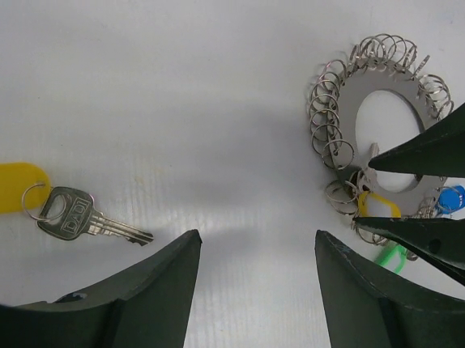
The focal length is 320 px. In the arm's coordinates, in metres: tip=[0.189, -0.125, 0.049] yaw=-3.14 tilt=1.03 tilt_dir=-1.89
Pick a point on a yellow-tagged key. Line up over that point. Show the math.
Yellow-tagged key: pixel (19, 176)
Spot straight below the gripper: (222, 232)
Offset right in the image ~ -0.099 m
Offset up in the image ~ 0.027 m
Image right, in the arm's axes = (cos(yaw), sin(yaw)) = (cos(-3.14), sin(-3.14)) = (-1.000, -0.002)
Image up, in the arm's axes = (-sin(yaw), cos(yaw)) = (0.002, -1.000)
Move = offset right * image right + offset up * image up = -0.099 * (-1.000, -0.002) + 0.027 * (0.002, -1.000) = (0.099, -0.027) m
Target = tip + move = (0.189, -0.125) + (0.099, -0.027) = (0.288, -0.152) m
Distance to move = sqrt(0.099**2 + (-0.027)**2) = 0.103 m
Lined up already (within 0.02 m)? 0.103 >= 0.02, so no
